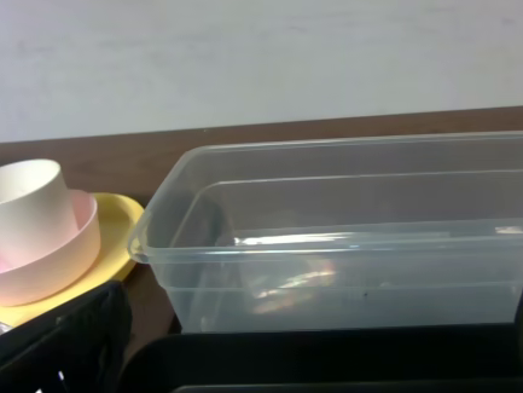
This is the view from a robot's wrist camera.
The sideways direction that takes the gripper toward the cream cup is left.
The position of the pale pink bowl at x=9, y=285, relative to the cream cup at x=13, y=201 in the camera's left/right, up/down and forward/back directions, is 0.2 inches left, 2.5 inches down and 0.1 inches forward.
